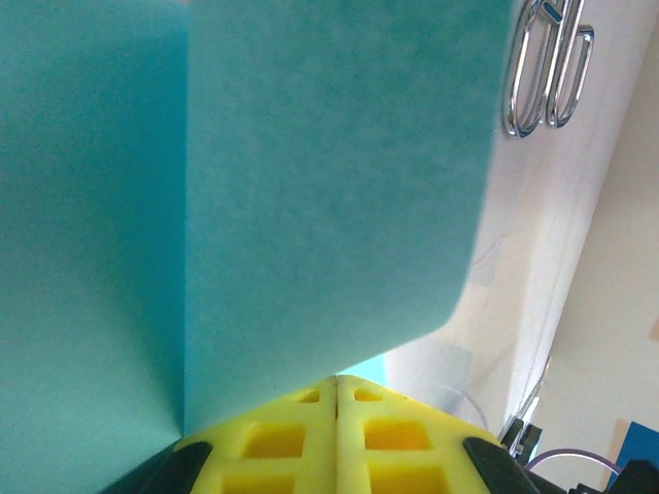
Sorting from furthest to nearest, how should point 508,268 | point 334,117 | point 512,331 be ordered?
1. point 512,331
2. point 508,268
3. point 334,117

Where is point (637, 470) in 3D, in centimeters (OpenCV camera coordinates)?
(12.7, 9.2, 16.5)

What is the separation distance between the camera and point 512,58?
13.3 cm

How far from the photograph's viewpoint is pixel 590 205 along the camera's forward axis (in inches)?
18.91

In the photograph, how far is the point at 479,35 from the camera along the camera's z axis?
0.111 m

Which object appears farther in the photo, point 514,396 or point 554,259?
point 514,396

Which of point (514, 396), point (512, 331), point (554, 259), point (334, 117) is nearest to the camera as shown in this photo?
point (334, 117)

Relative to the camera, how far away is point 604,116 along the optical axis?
0.367 m

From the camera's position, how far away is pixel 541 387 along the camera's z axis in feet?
2.166

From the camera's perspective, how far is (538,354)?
18.58 inches

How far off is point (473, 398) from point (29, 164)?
0.831 feet

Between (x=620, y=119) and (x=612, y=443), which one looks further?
(x=612, y=443)

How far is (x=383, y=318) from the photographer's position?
11.2cm

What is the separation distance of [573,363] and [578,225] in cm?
30.7

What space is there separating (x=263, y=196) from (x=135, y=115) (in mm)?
23

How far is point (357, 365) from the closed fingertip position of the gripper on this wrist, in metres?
0.016

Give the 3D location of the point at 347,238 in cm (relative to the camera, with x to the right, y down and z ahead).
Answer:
(0.4, -0.2, 8.6)

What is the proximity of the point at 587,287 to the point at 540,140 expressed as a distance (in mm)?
517

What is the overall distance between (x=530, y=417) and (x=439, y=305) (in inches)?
25.68

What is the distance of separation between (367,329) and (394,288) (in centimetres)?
1.4

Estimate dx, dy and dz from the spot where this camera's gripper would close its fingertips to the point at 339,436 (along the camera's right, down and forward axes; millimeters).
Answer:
(0, -4, -28)

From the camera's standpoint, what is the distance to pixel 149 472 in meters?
0.062

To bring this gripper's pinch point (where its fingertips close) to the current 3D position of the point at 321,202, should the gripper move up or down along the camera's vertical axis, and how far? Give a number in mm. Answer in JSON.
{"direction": "up", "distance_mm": 43}

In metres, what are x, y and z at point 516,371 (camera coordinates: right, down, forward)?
(0.167, 0.111, 0.360)

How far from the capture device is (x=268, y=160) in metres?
0.063

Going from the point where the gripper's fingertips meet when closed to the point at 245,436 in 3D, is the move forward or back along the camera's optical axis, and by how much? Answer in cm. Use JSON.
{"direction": "back", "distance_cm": 2.5}

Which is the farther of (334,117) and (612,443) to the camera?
(612,443)
